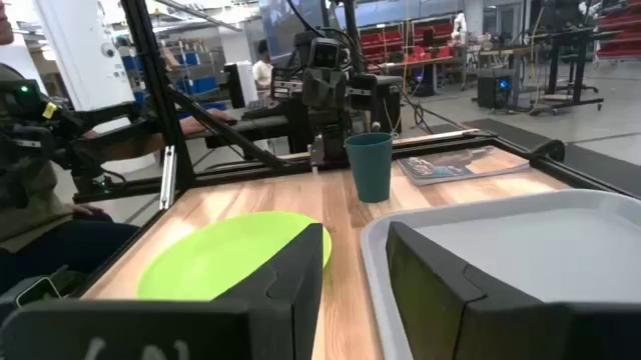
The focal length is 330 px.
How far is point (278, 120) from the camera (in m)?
1.048
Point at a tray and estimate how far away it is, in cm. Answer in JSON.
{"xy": [553, 241], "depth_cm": 38.6}
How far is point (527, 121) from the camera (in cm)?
358.5
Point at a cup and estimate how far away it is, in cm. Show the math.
Pixel: (366, 149)
Endpoints: (369, 133), (369, 202)
Size in pixels = 202 - 133 = 69 px
Actual size ≈ 11.5 cm
Depth = focal length * actual size / size in pixels = 330 * 11.5 / 69 = 55.0 cm
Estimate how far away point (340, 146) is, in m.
0.725
